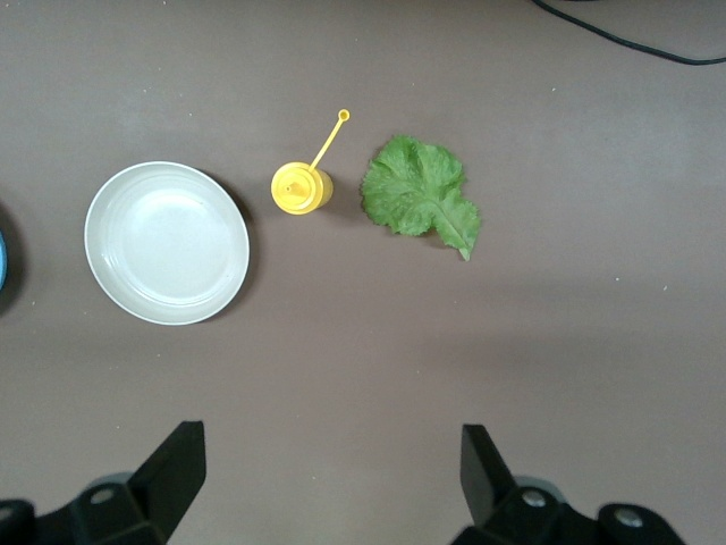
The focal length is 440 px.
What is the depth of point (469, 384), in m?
0.586
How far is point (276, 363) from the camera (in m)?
0.581
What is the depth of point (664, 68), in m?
0.512
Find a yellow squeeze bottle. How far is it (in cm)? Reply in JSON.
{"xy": [301, 186], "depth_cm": 38.8}
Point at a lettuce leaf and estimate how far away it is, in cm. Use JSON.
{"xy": [414, 178], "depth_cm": 52.2}
